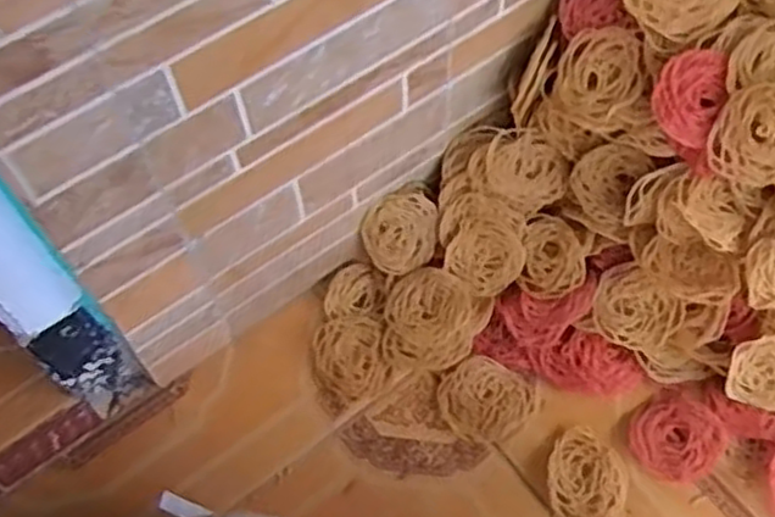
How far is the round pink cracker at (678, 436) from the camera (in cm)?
59.1
